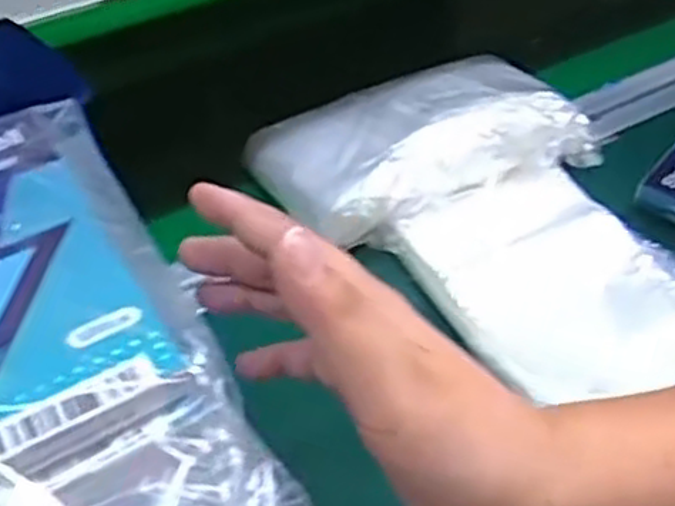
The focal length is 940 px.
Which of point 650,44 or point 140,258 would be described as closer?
point 140,258

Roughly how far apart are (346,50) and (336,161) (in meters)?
0.215

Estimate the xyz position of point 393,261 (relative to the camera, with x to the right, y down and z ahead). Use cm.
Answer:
(3.1, 0.5, 51.8)

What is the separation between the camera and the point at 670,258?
507mm

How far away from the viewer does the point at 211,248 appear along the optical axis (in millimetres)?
367

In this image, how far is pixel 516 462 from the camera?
290mm

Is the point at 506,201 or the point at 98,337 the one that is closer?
the point at 98,337

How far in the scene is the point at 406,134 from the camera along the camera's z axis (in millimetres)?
534

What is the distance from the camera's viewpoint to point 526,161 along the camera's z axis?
0.548 metres

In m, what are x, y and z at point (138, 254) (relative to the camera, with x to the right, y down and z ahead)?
(-0.061, 0.000, 0.295)

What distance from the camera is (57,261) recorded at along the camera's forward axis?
28.7cm

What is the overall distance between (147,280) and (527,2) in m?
0.670

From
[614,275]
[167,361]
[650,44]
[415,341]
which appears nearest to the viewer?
[167,361]

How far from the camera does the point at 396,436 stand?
278mm

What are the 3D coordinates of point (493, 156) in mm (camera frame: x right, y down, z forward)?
(90, -56, 536)

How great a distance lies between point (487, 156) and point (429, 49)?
0.734 feet

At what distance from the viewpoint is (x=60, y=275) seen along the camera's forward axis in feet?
0.931

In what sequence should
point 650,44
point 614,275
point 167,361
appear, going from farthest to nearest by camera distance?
point 650,44 > point 614,275 > point 167,361

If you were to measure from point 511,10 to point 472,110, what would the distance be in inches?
14.83

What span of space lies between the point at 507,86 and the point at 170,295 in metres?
0.350

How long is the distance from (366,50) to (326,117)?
6.85 inches

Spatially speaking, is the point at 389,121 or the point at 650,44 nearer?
the point at 389,121

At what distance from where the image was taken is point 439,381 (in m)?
0.285
